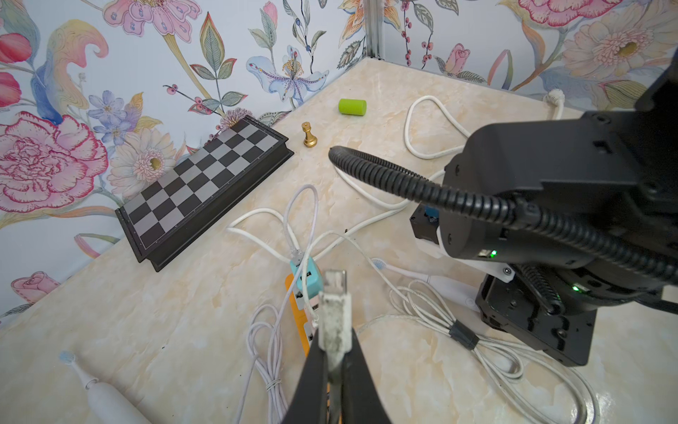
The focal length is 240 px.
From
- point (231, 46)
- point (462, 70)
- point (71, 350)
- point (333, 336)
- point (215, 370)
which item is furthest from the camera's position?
point (462, 70)

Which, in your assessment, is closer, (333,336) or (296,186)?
(333,336)

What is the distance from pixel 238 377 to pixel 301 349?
8.1cm

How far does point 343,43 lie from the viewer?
0.656 meters

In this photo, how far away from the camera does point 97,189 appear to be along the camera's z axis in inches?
16.57

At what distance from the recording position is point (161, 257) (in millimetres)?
395

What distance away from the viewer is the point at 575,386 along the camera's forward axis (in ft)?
0.741

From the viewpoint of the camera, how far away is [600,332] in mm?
247

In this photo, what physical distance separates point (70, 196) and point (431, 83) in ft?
2.395

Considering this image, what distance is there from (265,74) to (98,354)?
0.549 m

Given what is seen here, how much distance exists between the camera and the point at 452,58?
1.963ft

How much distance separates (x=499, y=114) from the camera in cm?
45.4

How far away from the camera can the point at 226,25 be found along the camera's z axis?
449 millimetres

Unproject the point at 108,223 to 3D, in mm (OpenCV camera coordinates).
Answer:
(-435, 30, 454)

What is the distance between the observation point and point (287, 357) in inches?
11.34

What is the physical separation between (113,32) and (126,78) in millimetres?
58

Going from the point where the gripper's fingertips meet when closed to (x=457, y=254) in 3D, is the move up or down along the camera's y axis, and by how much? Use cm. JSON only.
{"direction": "up", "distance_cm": 2.5}

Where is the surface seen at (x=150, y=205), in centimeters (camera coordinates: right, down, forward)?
(-34.1, -0.3, 43.7)

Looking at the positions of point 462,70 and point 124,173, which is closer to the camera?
point 124,173

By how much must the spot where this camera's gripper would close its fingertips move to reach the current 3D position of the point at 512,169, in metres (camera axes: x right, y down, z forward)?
(0.071, -0.065, 0.000)

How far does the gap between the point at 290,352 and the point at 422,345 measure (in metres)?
0.156

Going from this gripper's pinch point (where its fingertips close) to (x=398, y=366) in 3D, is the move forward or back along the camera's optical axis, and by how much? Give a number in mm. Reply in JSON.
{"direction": "forward", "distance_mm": 167}

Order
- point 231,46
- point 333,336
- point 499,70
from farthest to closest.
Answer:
1. point 499,70
2. point 231,46
3. point 333,336

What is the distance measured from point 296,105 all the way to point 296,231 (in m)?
0.390

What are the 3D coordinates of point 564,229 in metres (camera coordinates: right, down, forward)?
(0.084, 0.008, 0.087)

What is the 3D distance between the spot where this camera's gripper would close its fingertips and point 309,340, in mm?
193

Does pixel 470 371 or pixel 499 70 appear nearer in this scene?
pixel 470 371
